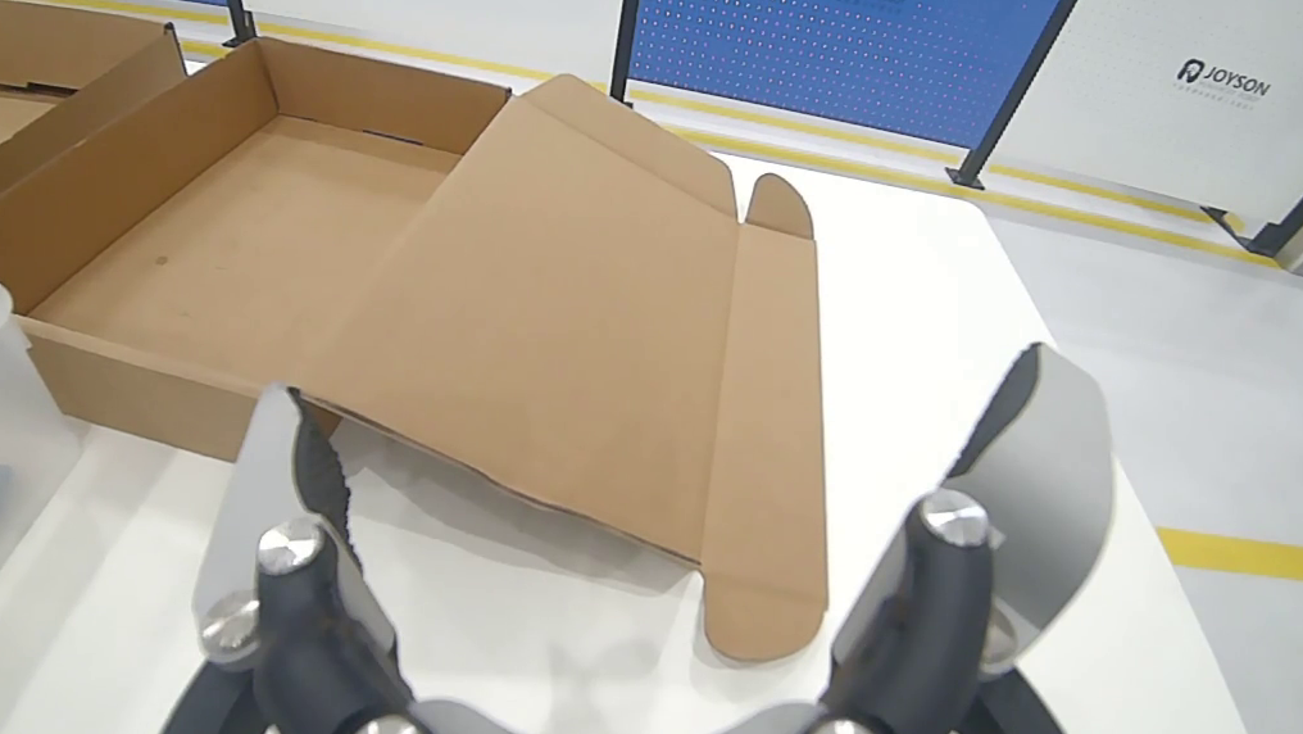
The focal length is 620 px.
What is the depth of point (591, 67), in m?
2.369
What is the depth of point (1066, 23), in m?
2.066
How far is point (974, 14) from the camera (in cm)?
209.4
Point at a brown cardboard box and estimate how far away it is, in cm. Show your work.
Location: (535, 288)
Edges: (68, 152), (821, 430)
Apparent size = sqrt((821 - 68)^2 + (430 - 152)^2) = 803 px
Physical size: about 48.5 cm
Distance from the camera = focal length * physical size / apparent size = 620 * 48.5 / 803 = 37.4 cm
